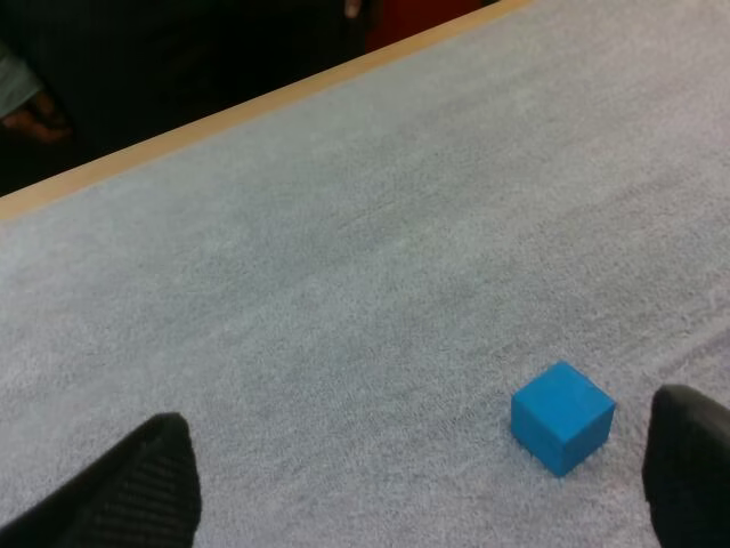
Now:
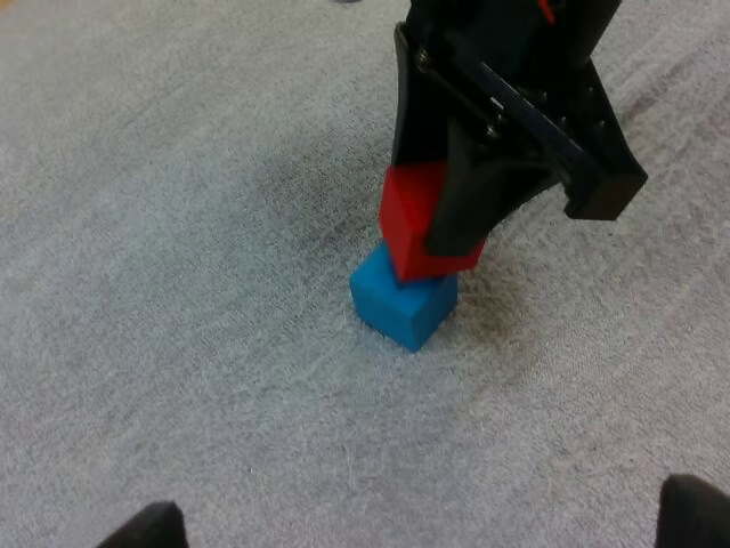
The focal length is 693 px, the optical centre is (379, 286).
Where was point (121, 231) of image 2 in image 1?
[320, 312]
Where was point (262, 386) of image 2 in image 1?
[415, 473]
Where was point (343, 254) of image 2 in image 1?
[506, 373]
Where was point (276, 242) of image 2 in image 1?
[448, 349]
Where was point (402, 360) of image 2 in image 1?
[545, 481]
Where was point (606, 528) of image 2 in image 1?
out of view
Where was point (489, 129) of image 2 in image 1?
moved
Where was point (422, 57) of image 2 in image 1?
moved
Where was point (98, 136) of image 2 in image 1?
[317, 232]
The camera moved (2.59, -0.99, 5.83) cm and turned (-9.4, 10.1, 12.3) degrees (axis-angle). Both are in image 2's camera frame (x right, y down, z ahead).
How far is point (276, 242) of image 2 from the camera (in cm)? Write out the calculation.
Match in image 1: (448, 349)
Lens distortion: small
Without the rotation = (448, 349) rotated by (9.4, -10.1, -12.3) degrees = (326, 233)
Shift in x = 326 − 276 = 50 px
Pixels from centre = 326 − 379 = -53 px
Depth = (focal length × move right − pixels from centre × move ahead) / shift = (693 × 2.59 − (-53) × 5.83) / 50 = (1794.87 − (-308.99)) / 50 = 2103.86 / 50 = 42.1 cm
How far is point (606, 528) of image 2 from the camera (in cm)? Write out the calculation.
Match in image 1: out of view, so can't triangulate
Estimated depth ≈ 31.9 cm
